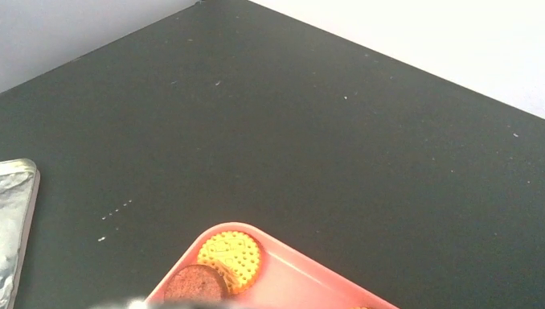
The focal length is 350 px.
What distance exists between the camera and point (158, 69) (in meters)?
0.448

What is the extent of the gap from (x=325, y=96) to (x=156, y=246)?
0.251m

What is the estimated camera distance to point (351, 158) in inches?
13.65

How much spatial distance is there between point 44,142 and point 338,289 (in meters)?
0.327

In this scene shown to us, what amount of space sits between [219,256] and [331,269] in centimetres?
8.6

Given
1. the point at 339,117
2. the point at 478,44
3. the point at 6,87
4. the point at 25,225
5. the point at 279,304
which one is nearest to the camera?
the point at 279,304

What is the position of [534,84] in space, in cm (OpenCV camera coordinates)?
(29.1, -7.8, 40.7)

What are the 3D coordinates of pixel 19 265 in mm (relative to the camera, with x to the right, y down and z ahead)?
(-199, 87, 257)

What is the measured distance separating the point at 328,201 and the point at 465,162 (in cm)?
14.3

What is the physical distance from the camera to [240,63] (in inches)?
18.01

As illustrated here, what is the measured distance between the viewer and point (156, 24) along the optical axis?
0.532 metres

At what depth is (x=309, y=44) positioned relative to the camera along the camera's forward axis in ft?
1.619

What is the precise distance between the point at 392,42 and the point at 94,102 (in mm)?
398

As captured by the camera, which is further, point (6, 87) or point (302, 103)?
point (6, 87)

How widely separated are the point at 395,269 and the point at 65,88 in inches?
16.59

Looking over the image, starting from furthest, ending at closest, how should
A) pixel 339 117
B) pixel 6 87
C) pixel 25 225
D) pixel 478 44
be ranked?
pixel 6 87 > pixel 478 44 > pixel 339 117 > pixel 25 225

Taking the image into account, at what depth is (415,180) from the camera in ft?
1.082

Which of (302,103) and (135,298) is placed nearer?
(135,298)

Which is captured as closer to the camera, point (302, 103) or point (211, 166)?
point (211, 166)

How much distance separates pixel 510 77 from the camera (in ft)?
1.370

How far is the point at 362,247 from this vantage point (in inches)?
11.09

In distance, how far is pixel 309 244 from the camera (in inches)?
11.12

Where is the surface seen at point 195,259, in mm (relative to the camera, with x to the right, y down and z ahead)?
(-59, 80, 263)
